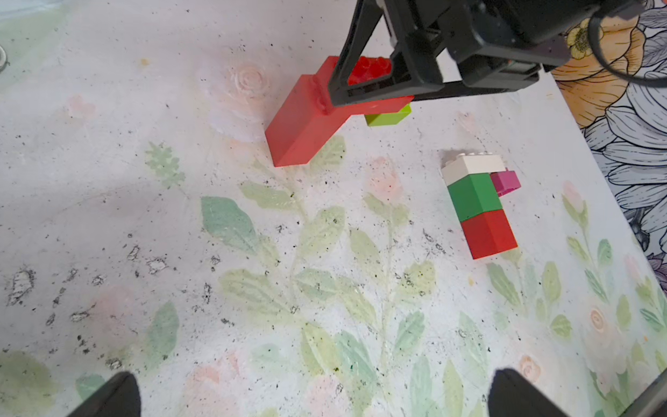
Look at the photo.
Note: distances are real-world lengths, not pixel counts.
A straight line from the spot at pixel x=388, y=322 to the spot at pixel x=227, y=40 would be 27 cm long.
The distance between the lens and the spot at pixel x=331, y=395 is 26 cm.
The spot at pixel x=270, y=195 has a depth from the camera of 29 cm.
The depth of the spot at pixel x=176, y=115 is 27 cm.
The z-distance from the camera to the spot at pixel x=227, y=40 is 32 cm.
